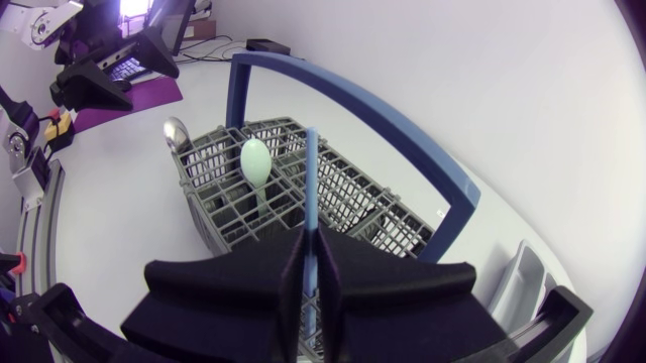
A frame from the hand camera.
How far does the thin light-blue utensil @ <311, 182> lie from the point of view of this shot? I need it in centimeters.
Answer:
10.3 centimeters.
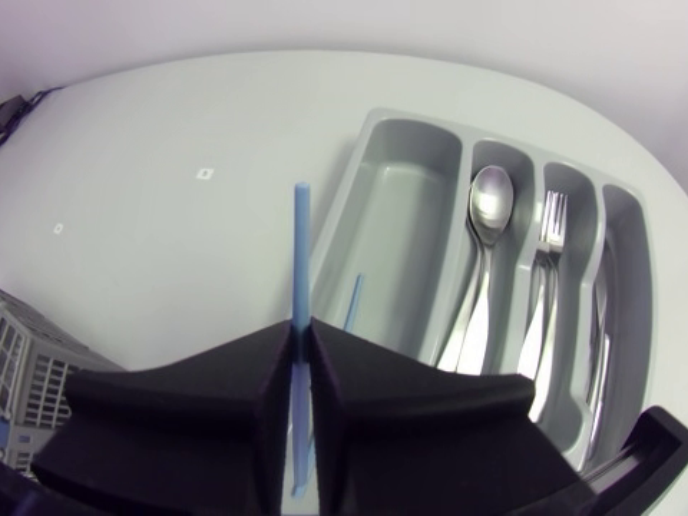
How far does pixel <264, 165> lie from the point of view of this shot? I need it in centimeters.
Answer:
31.8 centimeters.
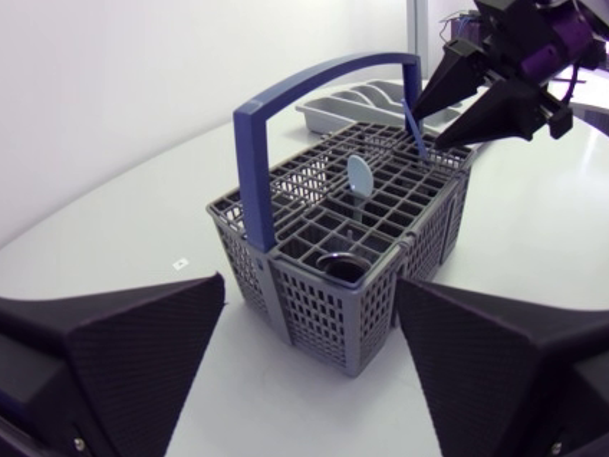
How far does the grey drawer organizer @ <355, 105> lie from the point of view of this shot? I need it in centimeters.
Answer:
62.4 centimeters.
